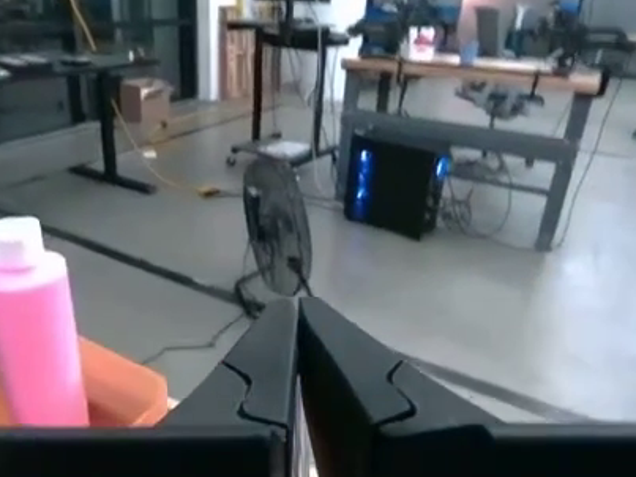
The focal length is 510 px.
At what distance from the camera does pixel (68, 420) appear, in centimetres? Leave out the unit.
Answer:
32.1
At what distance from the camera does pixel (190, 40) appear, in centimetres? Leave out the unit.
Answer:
498.1
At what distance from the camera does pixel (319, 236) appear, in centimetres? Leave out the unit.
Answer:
266.1
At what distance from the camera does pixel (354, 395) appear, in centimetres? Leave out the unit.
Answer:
6.7
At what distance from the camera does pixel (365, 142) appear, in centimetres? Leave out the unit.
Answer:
269.0
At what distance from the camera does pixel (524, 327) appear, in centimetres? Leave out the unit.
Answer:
207.2
